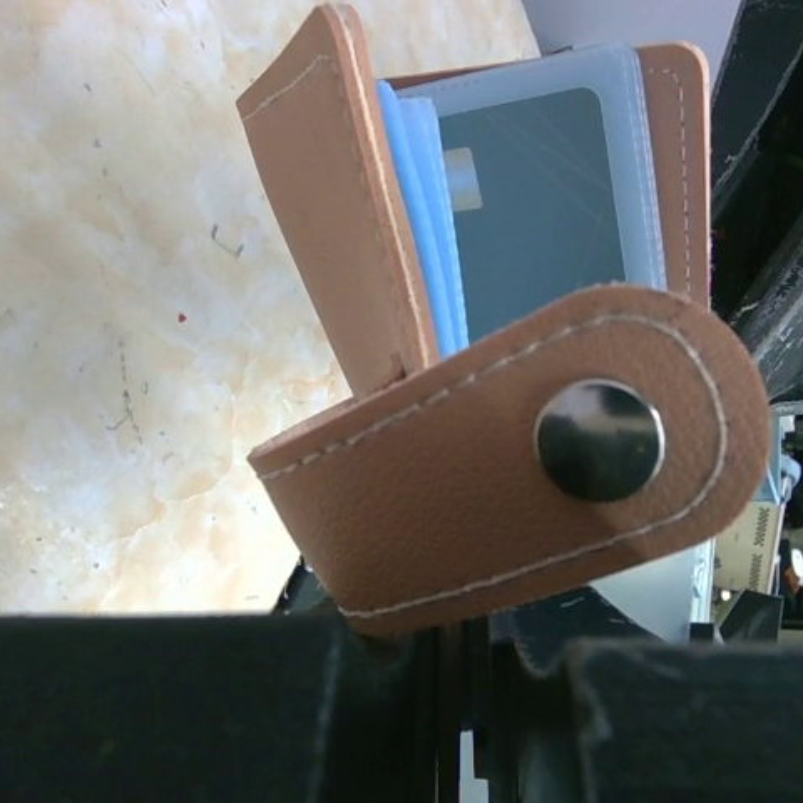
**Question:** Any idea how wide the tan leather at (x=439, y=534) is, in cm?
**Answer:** roughly 2.2 cm

